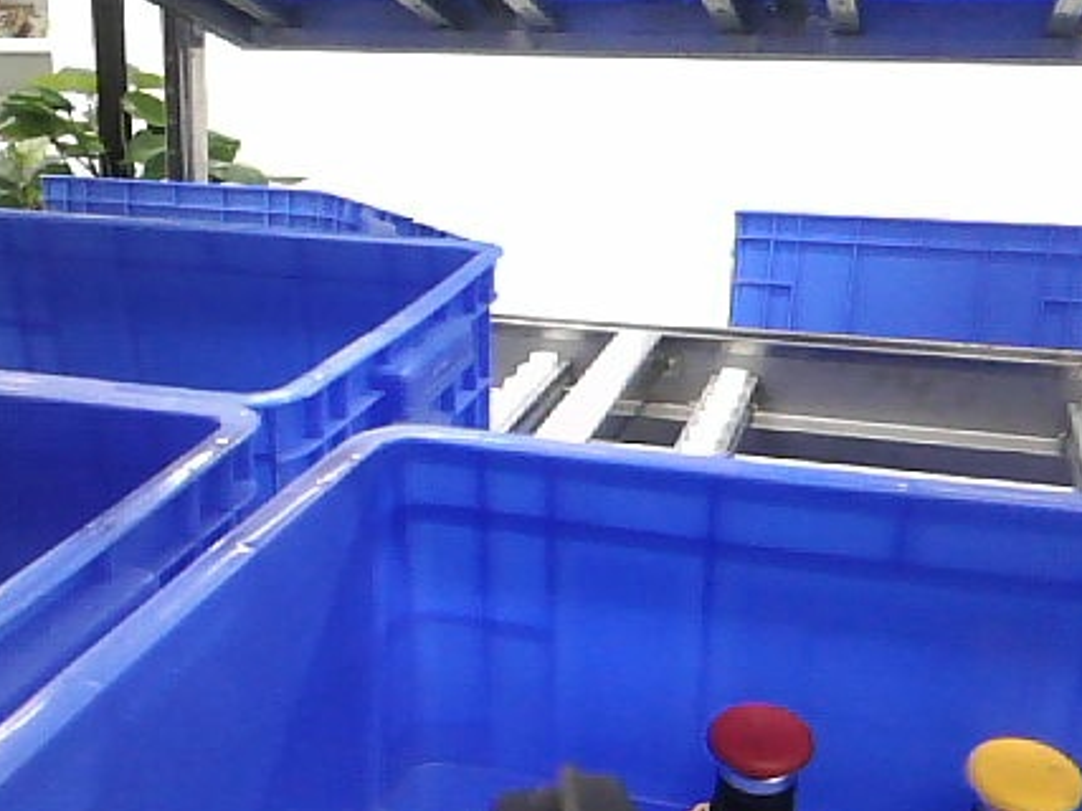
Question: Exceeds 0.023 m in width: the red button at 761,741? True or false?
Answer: true

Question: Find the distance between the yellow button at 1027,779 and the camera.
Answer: It's about 41.4 cm away.

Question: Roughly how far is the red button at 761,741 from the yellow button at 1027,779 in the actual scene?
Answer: About 8.7 cm apart.

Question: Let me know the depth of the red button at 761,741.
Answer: I'd say 43.5 cm.

